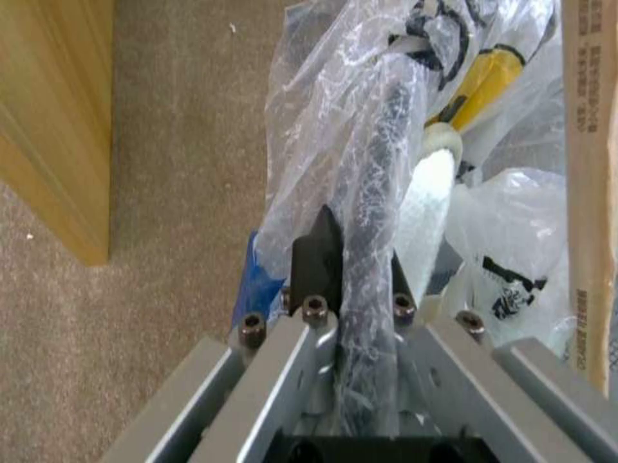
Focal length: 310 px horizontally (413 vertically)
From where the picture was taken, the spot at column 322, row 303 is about 0.100 metres away.
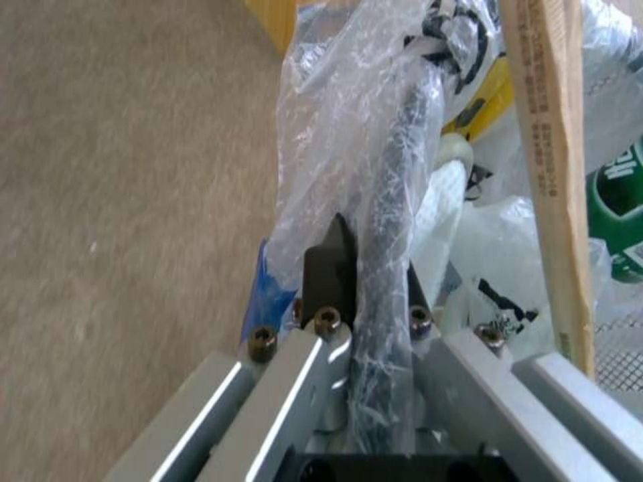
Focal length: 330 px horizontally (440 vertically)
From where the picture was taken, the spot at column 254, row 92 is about 0.488 metres away.
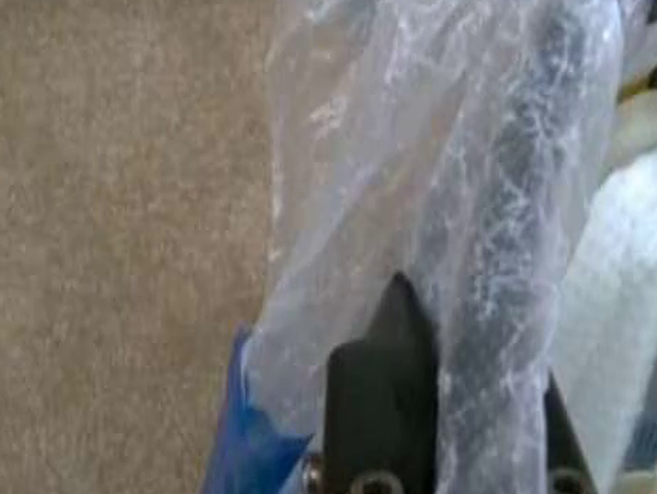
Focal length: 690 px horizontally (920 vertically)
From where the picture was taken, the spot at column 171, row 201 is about 0.469 metres away.
